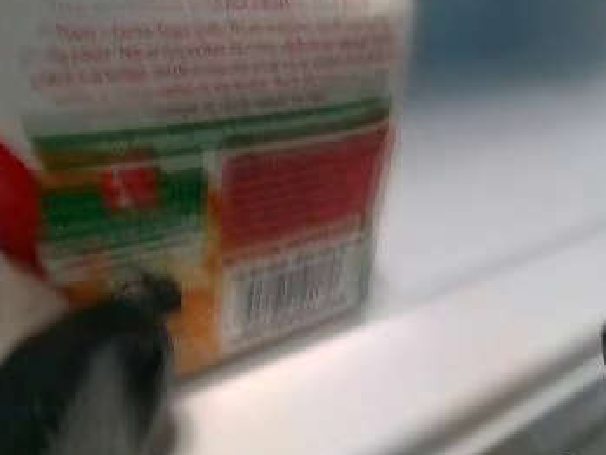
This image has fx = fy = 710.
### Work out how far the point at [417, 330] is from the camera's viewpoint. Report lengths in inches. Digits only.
6

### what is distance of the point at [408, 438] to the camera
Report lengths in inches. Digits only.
5

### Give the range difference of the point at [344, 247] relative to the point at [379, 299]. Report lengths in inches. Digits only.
-1

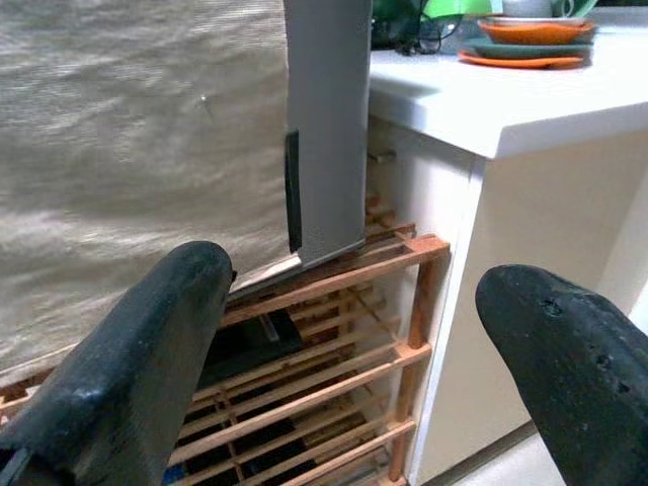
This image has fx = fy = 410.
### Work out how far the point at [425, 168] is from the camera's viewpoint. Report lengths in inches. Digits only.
20

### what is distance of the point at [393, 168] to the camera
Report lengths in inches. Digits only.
22

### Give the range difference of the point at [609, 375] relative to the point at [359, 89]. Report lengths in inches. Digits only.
-12

